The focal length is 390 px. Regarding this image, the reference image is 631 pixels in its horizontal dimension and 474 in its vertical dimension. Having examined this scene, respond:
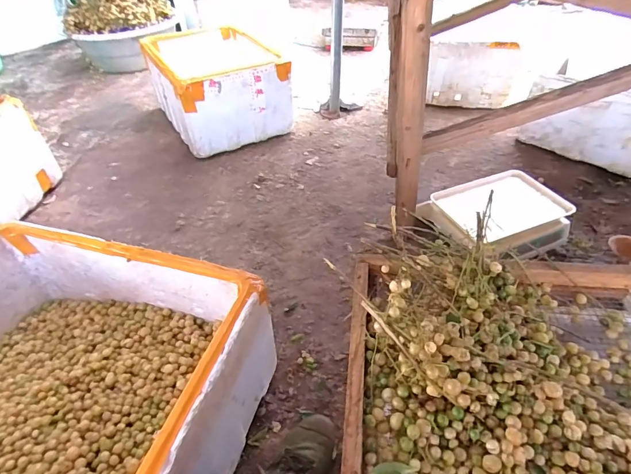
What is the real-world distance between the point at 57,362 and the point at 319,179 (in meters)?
0.913

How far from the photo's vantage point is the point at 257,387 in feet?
2.441

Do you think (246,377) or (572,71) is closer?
(246,377)

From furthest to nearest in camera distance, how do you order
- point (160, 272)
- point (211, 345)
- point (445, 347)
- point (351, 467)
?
point (160, 272), point (211, 345), point (445, 347), point (351, 467)

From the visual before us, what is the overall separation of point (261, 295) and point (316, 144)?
97.2cm

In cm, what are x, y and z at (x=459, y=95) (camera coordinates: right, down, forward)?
(59.9, -58.9, 160.9)

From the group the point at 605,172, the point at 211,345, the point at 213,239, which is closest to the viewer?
the point at 211,345

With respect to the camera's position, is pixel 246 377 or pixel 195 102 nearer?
pixel 246 377

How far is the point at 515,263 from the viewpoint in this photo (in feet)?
1.965

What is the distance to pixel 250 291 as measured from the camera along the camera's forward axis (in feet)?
2.115

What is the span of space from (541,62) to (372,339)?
141.5 cm

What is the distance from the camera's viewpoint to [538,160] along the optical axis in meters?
1.362

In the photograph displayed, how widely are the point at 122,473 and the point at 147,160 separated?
113.0cm

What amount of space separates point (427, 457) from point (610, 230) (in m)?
1.019

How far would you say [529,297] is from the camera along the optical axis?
57.7 cm

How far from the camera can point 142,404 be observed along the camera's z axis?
62.2 cm

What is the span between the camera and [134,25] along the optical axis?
1.813m

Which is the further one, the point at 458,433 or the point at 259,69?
the point at 259,69

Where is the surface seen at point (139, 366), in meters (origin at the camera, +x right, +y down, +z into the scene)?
(-0.303, 0.224, 0.668)

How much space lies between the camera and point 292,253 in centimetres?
108.7

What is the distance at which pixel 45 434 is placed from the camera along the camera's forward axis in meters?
0.584

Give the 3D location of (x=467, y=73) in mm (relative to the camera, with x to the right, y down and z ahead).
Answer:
(609, -655, 1550)

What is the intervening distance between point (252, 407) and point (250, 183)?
0.793m
